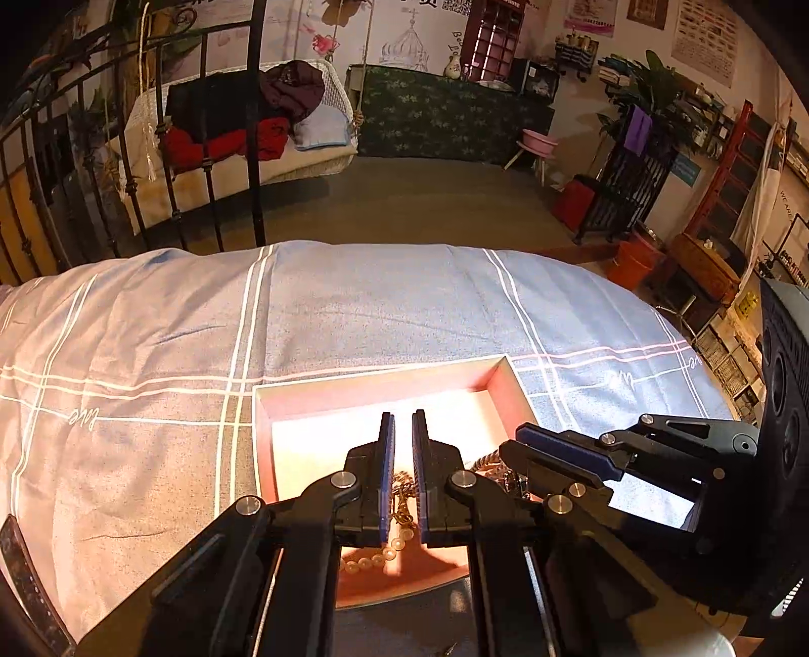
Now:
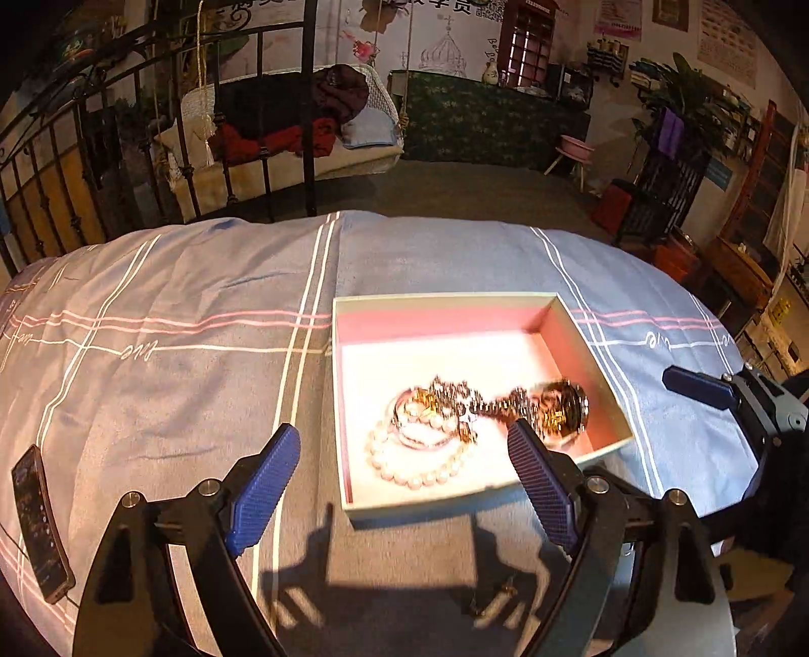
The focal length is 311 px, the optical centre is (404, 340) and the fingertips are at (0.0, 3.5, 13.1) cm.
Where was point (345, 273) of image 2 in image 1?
[275, 325]
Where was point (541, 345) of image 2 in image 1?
[487, 403]
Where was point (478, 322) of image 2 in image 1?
[416, 388]
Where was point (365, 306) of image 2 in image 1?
[287, 388]
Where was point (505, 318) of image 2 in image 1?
[447, 380]
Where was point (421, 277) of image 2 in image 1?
[358, 327]
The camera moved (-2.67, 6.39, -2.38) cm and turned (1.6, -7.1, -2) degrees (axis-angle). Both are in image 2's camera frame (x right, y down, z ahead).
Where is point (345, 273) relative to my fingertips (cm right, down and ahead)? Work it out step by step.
In image 1: (275, 325)
Lens distortion: small
Corrected for the turn = (275, 325) rotated by (-1.6, 7.1, 2) degrees = (319, 331)
Disparity in y = 331 - 273 = 58 px
Pixels from centre = 331 - 340 = -9 px
Depth = (focal length · move down - pixels from centre · move ahead) / disparity = (311 · 6.39 - (-9) · (-2.38)) / 58 = (1987.29 - 21.42) / 58 = 1965.87 / 58 = 33.9 cm
Right of the camera ≈ -6.7 cm
Down from the camera ≈ -7.6 cm
From the fingertips = (right, down, depth) - fingertips = (-6.7, -7.6, 33.9) - (0.0, 3.5, 13.1) = (-6.7, -11.1, 20.8) cm
Between the fingers? no
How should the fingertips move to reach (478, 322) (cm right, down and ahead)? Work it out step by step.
In image 1: (416, 388)
Lens distortion: small
Corrected for the turn = (416, 388) rotated by (-1.6, 7.1, 2) degrees = (453, 399)
Disparity in y = 399 - 322 = 77 px
Pixels from centre = 399 - 340 = 59 px
Depth = (focal length · move down - pixels from centre · move ahead) / disparity = (311 · 6.39 - 59 · (-2.38)) / 77 = (1987.29 - (-140.42)) / 77 = 2127.71 / 77 = 27.6 cm
Right of the camera ≈ 6.8 cm
Down from the camera ≈ -1.7 cm
From the fingertips = (right, down, depth) - fingertips = (6.8, -1.7, 27.6) - (0.0, 3.5, 13.1) = (6.8, -5.2, 14.5) cm
Between the fingers? no
